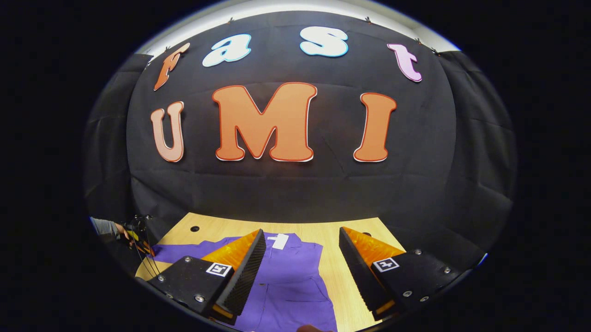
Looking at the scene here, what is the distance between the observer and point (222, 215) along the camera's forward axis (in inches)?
26.06

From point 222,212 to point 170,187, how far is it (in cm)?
33.6

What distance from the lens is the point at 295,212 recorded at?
0.663m

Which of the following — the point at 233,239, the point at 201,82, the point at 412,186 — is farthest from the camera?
the point at 412,186

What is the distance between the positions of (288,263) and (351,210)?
0.412m

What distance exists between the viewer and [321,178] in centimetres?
57.3

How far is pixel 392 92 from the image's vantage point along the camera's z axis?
41.2 cm

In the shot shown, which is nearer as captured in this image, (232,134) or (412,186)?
(232,134)

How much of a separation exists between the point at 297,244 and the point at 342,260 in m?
0.199

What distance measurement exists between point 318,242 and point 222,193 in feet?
1.597

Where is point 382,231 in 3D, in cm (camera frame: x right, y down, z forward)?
(43.5, 34.4, 59.2)

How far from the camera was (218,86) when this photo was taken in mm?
385

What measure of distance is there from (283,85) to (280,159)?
0.294 m

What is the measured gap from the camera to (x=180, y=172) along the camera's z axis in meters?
0.533

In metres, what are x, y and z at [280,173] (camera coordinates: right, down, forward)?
(-0.060, 0.008, 0.552)

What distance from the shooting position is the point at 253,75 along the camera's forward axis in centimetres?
38.1

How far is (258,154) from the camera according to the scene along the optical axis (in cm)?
50.5

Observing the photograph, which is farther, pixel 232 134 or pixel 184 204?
pixel 184 204

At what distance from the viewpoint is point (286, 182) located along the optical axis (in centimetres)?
57.6

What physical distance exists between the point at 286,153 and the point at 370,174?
0.365 metres

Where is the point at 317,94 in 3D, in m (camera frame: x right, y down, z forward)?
(0.071, -0.283, 0.421)

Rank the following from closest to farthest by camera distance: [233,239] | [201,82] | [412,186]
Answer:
[201,82] < [233,239] < [412,186]

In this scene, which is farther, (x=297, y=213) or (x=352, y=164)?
(x=297, y=213)
